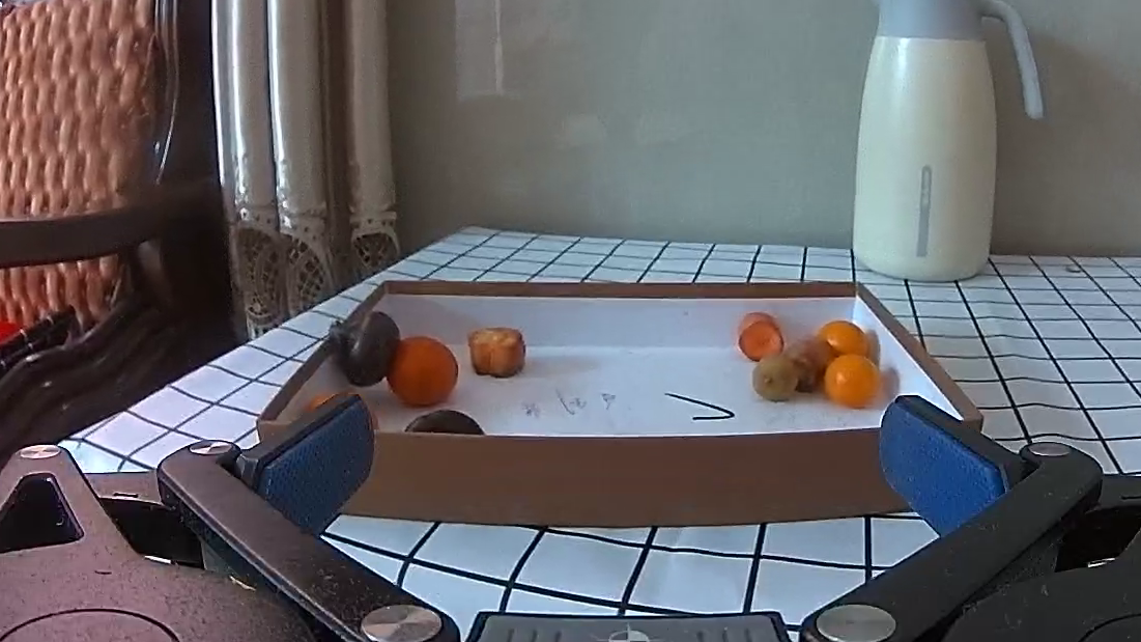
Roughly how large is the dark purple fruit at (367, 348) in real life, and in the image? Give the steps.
Real size ≈ 4.1 cm
Edge pixels: (353, 315), (382, 381)
Apparent size = sqrt((382 - 353)^2 + (381 - 315)^2) = 72 px
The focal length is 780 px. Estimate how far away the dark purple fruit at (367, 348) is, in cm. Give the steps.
Depth = focal length * real size / apparent size = 780 * 4.1 / 72 = 44.4 cm
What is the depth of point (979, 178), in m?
0.66
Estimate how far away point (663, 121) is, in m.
0.84
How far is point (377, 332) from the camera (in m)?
0.43
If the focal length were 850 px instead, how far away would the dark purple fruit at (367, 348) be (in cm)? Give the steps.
Depth = focal length * real size / apparent size = 850 * 4.1 / 72 = 48.4 cm
